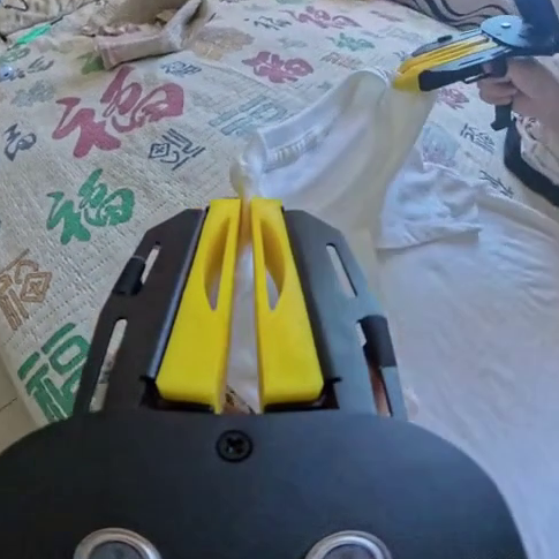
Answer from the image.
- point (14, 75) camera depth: 48.7 centimetres
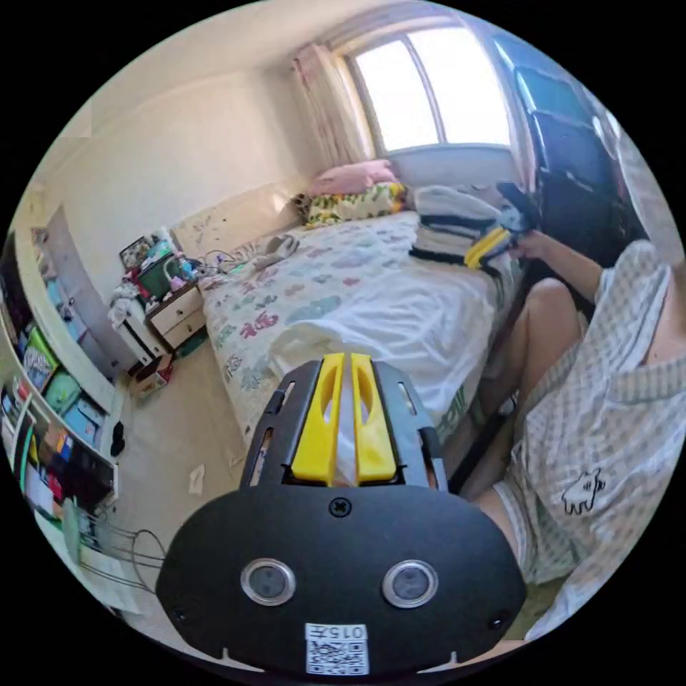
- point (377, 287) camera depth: 58.4 centimetres
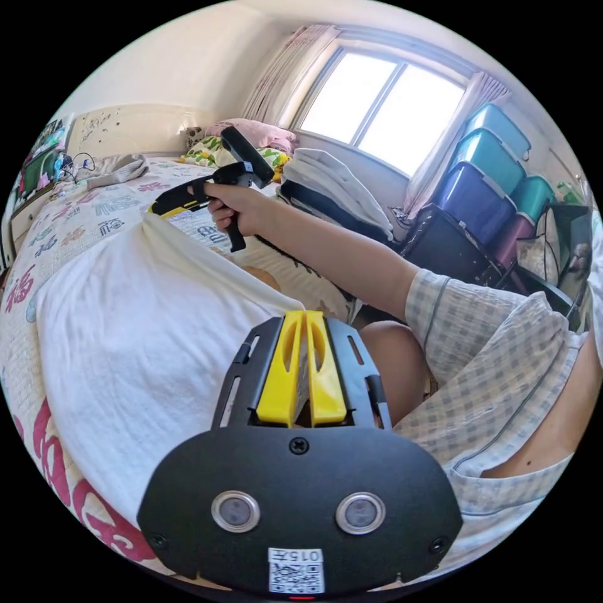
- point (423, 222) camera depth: 84.6 centimetres
